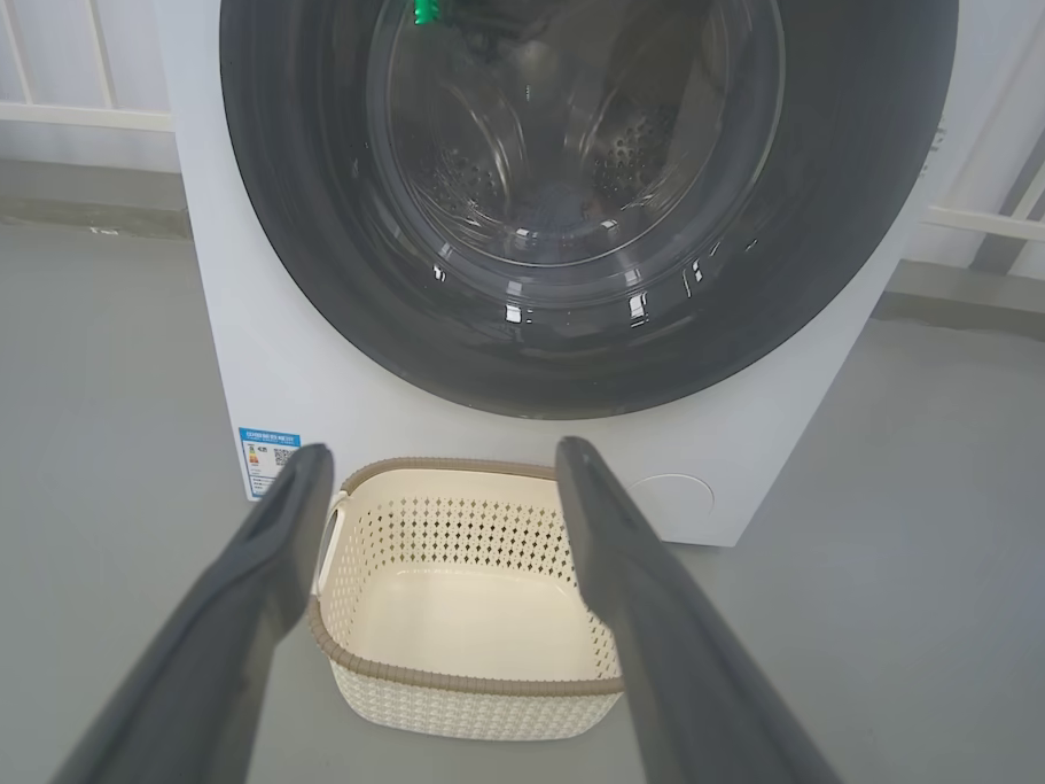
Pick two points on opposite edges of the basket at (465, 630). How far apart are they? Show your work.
True span: about 23.1 cm
Opposite edges: (465, 460), (465, 737)
Span in pixels = 737 - 460 = 277 px
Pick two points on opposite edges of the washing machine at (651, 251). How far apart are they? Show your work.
True span: about 56.7 cm
Opposite edges: (197, 251), (898, 251)
Span in pixels = 898 - 197 = 701 px
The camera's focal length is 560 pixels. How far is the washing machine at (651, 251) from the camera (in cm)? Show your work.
Depth = focal length * true span / span in pixels = 560 * 56.7 / 701 = 45.3 cm
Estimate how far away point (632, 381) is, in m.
0.463
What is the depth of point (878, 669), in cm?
54.1
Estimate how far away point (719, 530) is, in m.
0.619
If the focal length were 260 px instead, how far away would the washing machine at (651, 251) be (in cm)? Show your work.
Depth = focal length * true span / span in pixels = 260 * 56.7 / 701 = 21.0 cm
